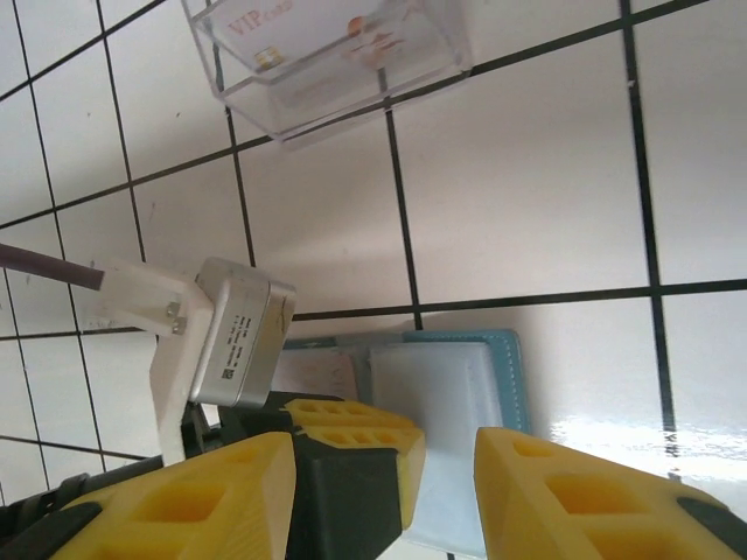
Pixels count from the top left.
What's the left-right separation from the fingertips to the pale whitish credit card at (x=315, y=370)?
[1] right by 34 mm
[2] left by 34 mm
[2] left by 34 mm
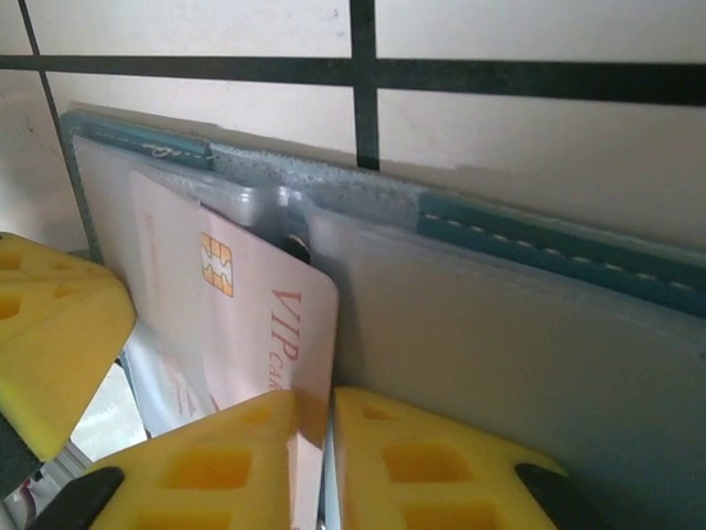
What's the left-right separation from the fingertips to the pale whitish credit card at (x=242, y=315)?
Left by 14 mm.
